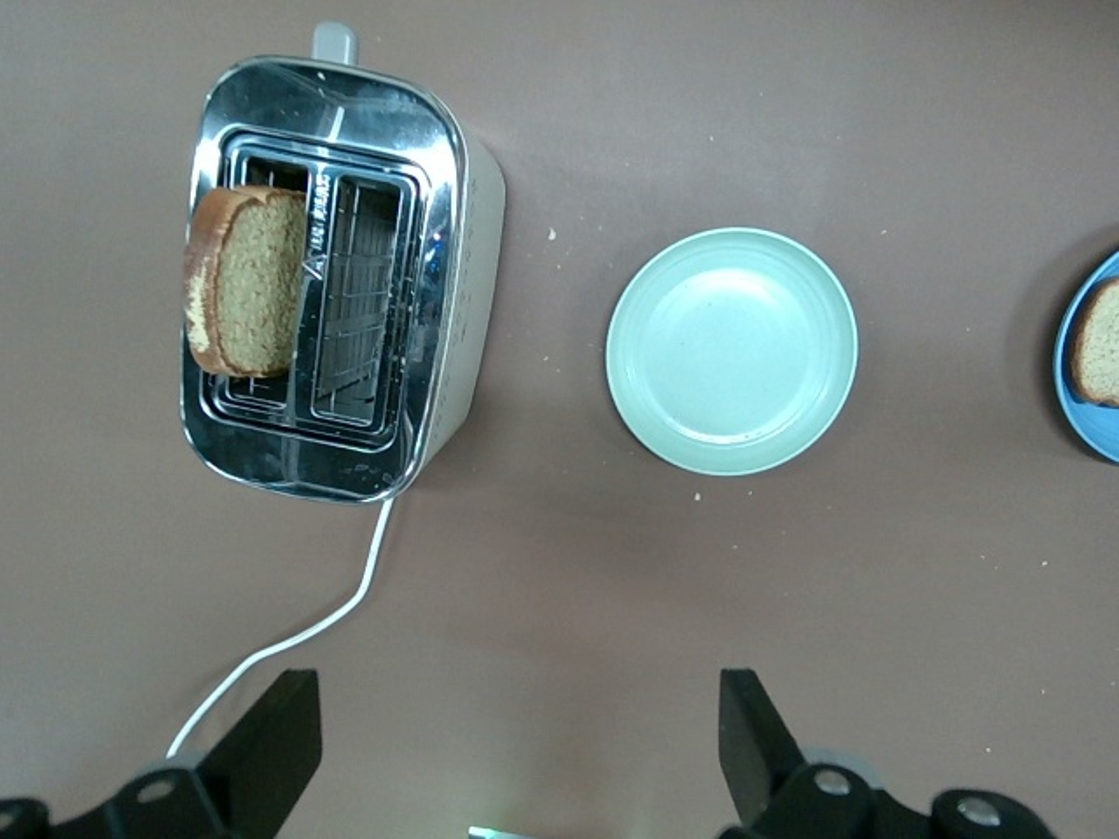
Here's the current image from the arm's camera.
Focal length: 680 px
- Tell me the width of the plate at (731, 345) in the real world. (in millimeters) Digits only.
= 198
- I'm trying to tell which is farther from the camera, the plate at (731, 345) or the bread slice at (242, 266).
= plate
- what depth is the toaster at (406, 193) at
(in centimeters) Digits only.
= 36.8
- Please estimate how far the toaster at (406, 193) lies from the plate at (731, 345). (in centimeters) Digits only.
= 29.6
